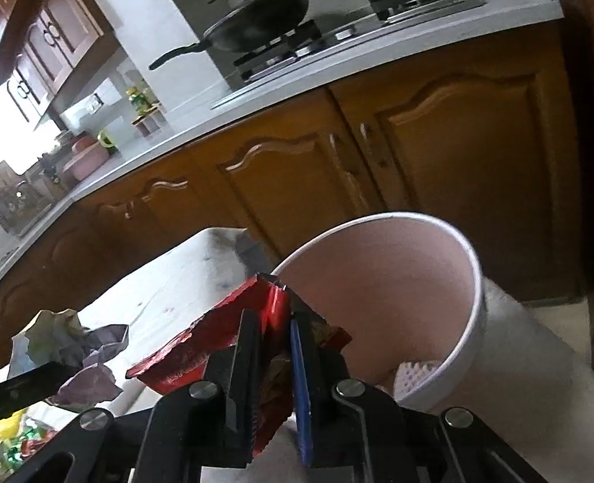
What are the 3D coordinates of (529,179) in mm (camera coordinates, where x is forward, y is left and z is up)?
(600, -470, 118)

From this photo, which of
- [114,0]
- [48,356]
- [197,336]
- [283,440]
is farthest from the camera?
[114,0]

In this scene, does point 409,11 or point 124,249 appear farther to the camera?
point 124,249

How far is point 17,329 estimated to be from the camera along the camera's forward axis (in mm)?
1171

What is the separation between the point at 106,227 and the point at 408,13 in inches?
57.16

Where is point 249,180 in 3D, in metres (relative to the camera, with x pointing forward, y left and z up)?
(0.913, 0.123, 0.158)

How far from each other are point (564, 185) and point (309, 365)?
73.7cm

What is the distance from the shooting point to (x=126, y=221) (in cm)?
133.3

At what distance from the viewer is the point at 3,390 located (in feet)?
0.419

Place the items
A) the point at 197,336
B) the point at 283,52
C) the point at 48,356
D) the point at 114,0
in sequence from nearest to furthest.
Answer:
1. the point at 197,336
2. the point at 48,356
3. the point at 283,52
4. the point at 114,0

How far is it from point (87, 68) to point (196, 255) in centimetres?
149.5

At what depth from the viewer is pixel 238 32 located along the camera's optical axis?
840mm

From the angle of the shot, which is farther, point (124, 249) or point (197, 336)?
point (124, 249)

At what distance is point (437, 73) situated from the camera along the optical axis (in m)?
0.545

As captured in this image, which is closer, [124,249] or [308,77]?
[308,77]

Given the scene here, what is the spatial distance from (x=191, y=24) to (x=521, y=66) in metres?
0.969

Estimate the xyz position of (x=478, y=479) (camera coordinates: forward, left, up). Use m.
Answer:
(0.050, -0.035, -0.045)

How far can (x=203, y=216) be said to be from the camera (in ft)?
3.625

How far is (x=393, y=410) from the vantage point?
2.77 inches

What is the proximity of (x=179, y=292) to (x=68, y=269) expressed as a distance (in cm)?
132.2

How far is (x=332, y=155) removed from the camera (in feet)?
2.470

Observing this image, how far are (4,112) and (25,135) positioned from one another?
0.240m

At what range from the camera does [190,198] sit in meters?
1.068
